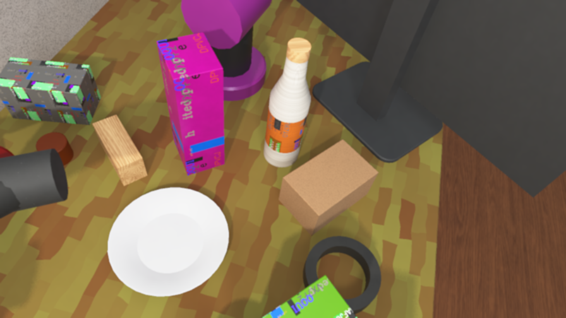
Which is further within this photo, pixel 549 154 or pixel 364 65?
pixel 364 65

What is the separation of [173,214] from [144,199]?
48mm

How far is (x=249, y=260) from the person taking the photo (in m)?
0.587

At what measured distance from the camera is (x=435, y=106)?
66.7 cm

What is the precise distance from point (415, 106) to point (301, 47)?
365 mm

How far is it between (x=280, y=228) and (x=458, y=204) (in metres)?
1.154

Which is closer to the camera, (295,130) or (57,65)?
(295,130)

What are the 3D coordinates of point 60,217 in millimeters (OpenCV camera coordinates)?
(-324, 86, 594)

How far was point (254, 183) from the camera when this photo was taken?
66.4 centimetres

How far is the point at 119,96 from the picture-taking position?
741 millimetres

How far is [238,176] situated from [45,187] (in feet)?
1.057

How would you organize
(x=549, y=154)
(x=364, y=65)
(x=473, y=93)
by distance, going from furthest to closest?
(x=364, y=65), (x=473, y=93), (x=549, y=154)

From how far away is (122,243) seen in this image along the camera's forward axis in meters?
0.569

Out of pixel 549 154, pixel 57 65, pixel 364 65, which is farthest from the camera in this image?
pixel 364 65

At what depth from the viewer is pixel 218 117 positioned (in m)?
0.580

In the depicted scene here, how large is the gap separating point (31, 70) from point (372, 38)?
56.4 centimetres

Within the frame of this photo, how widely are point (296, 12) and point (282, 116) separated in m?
0.458

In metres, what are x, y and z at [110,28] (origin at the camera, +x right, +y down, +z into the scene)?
(-0.359, -0.273, 0.849)

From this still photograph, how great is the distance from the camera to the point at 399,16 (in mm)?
610

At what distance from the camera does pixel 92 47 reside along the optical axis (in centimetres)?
80.9

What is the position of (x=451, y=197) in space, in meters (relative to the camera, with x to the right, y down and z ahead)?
(0.649, 0.150, 1.572)

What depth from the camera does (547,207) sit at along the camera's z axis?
1593mm
